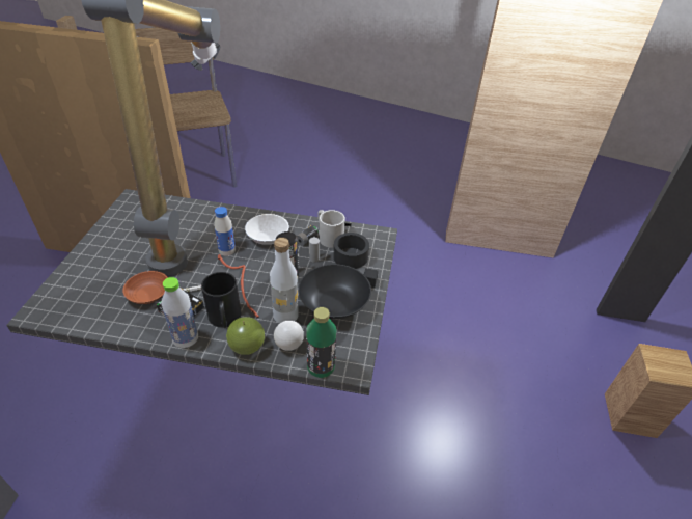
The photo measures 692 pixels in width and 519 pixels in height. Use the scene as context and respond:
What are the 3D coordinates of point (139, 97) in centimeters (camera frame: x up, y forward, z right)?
(33.2, 106.2, -42.3)

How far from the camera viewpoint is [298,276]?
1.335m

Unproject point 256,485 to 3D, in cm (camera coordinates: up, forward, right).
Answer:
(-82.6, 188.2, -32.7)

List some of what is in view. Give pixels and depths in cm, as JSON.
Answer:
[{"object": "bottle", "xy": [178, 313], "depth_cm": 109.0}, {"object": "bowl", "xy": [266, 227], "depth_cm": 147.7}]

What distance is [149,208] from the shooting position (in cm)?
120.6

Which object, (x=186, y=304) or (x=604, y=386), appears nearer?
(x=186, y=304)

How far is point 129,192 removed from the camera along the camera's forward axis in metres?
1.585

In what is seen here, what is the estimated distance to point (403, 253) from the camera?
2854 millimetres

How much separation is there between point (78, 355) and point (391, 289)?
58.37 inches

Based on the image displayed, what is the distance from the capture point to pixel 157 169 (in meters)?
1.169

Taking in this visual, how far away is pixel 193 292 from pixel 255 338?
270mm

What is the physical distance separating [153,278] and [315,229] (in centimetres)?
44.6

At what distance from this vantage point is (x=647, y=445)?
2.054 m

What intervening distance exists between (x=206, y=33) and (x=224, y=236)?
0.489 m

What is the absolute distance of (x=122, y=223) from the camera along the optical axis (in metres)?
1.475

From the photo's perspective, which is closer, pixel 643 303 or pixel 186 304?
pixel 186 304

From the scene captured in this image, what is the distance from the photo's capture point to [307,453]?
197.9cm
